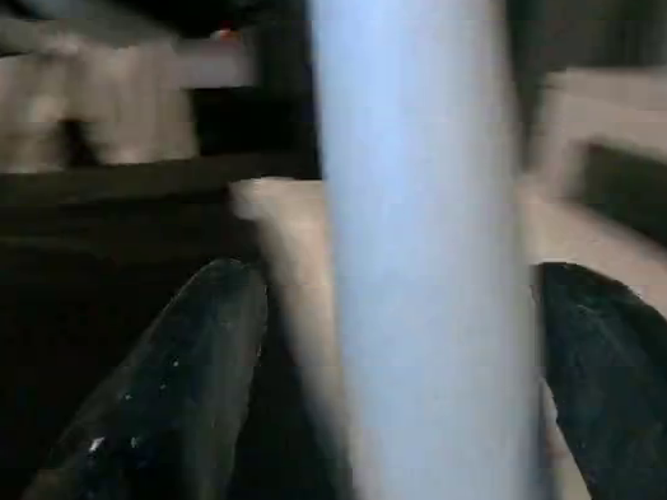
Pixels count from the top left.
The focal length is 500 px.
Along the camera's viewing axis, the tube at <419, 257> is 3.4in out.
The depth of the spot at <386, 411> is 3.3in.
The real-world distance between the tube at <419, 257> and the spot at <386, 411> is approximately 1.0in.
Of the spot at <134, 456> and the spot at <411, 191>, the one nearer the lens is the spot at <134, 456>.
A straight line from the spot at <400, 317> to the spot at <411, 191> would be 0.9in long.
The spot at <365, 157> is farther from the camera than the spot at <662, 353> by 0.9in.
The spot at <400, 317> appears at a camera distance of 3.4in.
